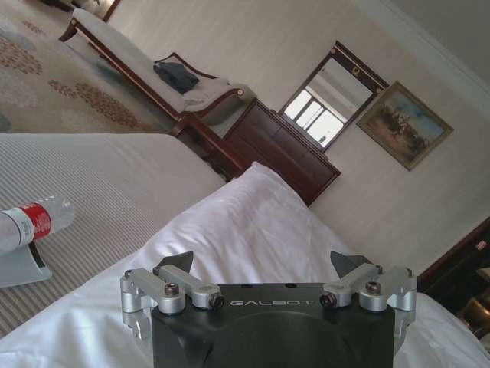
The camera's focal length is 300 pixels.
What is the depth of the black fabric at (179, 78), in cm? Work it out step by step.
Real span ≈ 43.5 cm
Endpoints: (159, 61), (191, 88)
Span in the image = sqrt((191 - 159)^2 + (88 - 61)^2) = 42 px
Distance = focal length * real span / span in the image = 300 * 43.5 / 42 = 310.7 cm
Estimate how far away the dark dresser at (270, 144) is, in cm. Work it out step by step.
Real span ≈ 113.8 cm
Endpoints: (239, 119), (325, 189)
Span in the image = sqrt((325 - 239)^2 + (189 - 119)^2) = 111 px
Distance = focal length * real span / span in the image = 300 * 113.8 / 111 = 307.6 cm
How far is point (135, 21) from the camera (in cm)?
359.1
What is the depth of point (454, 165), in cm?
326.9
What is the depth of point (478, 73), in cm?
299.2
